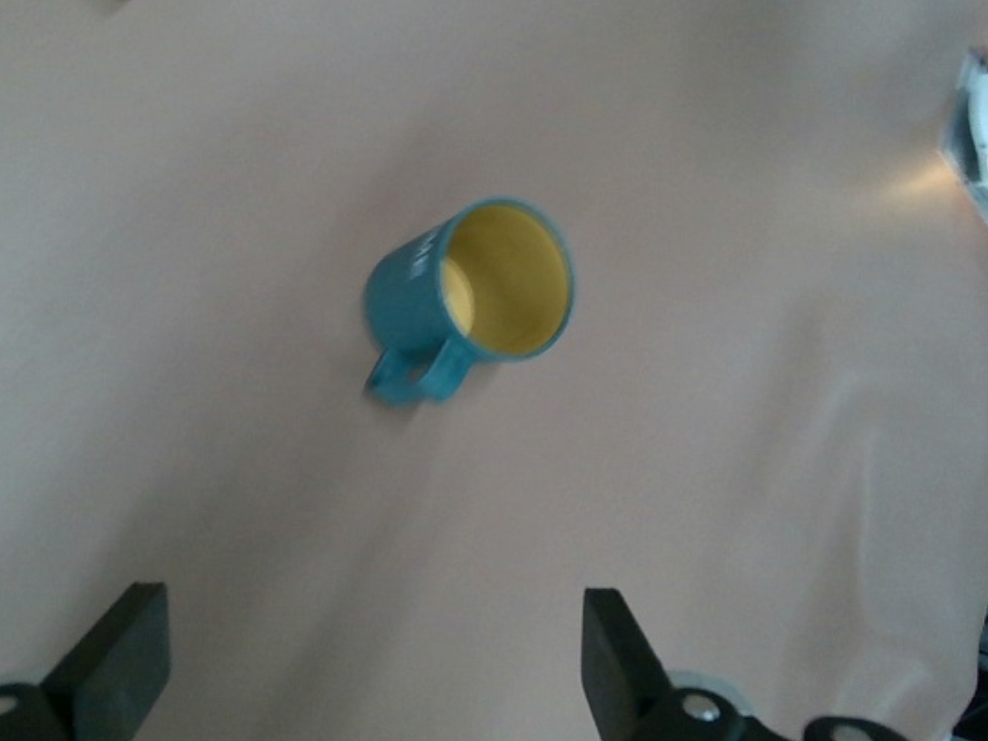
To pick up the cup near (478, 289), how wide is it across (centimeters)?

A grasp on the cup near (478, 289) requires a jaw opening of about 7.3cm.

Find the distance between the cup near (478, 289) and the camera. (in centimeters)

The z-distance from the camera to the cup near (478, 289) is 41.0cm.

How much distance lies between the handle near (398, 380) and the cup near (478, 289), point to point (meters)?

A straight line from the handle near (398, 380) to the cup near (478, 289) would be 0.074m long.

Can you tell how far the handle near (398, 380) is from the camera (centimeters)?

In this image, the depth of the handle near (398, 380) is roughly 38.2cm.

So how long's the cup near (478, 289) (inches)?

A ruler laid along the cup near (478, 289) would read about 4.6in.

